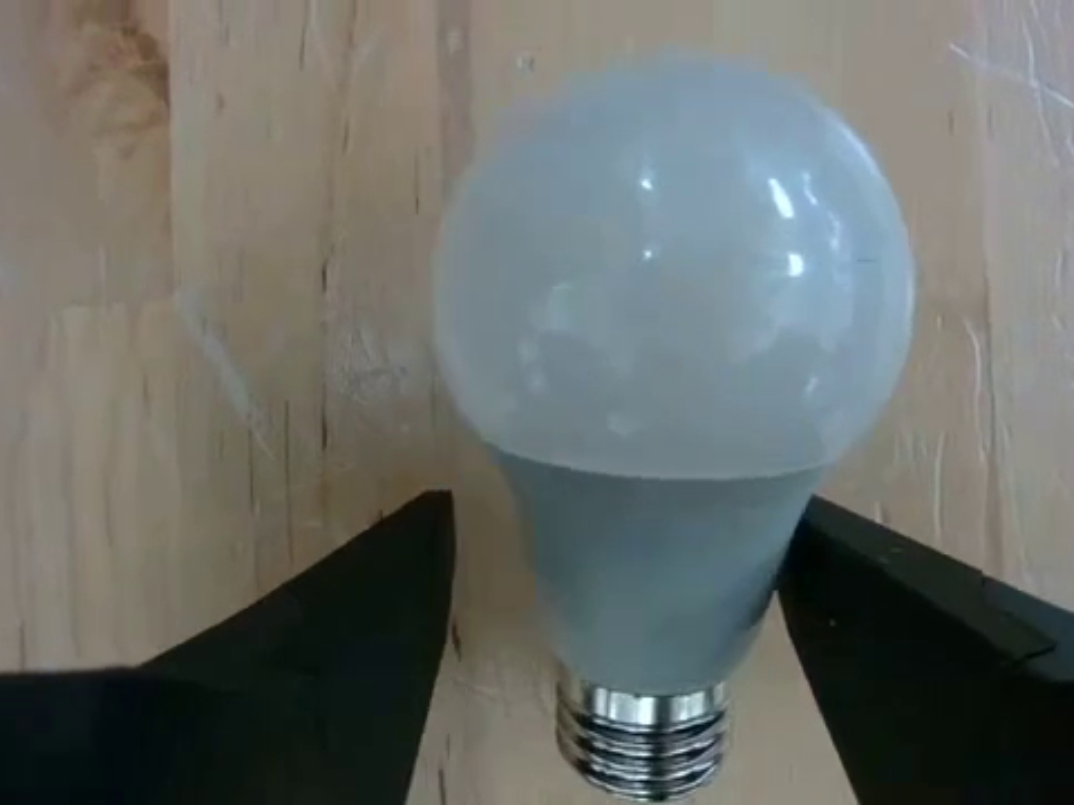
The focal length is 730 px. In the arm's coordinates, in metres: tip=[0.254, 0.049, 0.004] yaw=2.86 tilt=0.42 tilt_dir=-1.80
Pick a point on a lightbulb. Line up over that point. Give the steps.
Lightbulb: pixel (665, 367)
Where the gripper would land: (636, 520)
Offset right in the image ≈ 0.002 m
Offset up in the image ≈ 0.020 m
Image right, in the arm's axes = (cos(yaw), sin(yaw)) = (cos(2.86), sin(2.86)) = (-0.961, 0.278)
Image up, in the arm's axes = (-sin(yaw), cos(yaw)) = (-0.278, -0.961)
Move = offset right × image right + offset up × image up = 0.002 × (-0.961, 0.278) + 0.020 × (-0.278, -0.961) = (-0.007, -0.019) m
Target = tip + move = (0.254, 0.049) + (-0.007, -0.019) = (0.247, 0.030) m
Distance to move = √((-0.007)² + (-0.019)²) = 0.02025 m
Lined up already (within 0.02 m)? 0.02025 ≥ 0.02, so no
